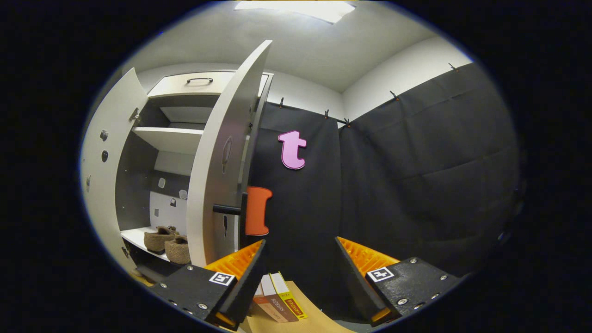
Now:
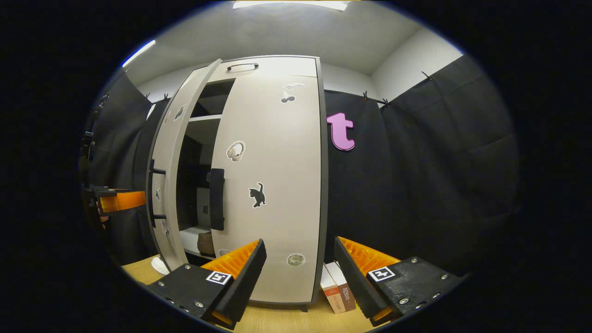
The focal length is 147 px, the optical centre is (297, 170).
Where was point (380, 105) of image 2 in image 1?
[340, 125]
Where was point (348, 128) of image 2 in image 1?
[300, 147]
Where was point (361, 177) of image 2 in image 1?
[307, 197]
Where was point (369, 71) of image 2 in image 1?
[342, 88]
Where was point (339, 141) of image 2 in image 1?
[288, 159]
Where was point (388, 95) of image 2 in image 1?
[352, 114]
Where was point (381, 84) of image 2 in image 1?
[349, 103]
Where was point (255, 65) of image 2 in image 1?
[210, 80]
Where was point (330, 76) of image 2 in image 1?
[301, 92]
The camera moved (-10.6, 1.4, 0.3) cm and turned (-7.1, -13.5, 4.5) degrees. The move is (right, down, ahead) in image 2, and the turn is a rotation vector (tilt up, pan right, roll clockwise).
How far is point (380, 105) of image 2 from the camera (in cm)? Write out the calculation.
Match in image 1: (340, 125)
Lens distortion: too large to triangulate
Depth ≈ 91.6 cm
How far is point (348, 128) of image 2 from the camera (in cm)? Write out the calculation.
Match in image 1: (300, 147)
Lens distortion: too large to triangulate
Depth ≈ 81.3 cm
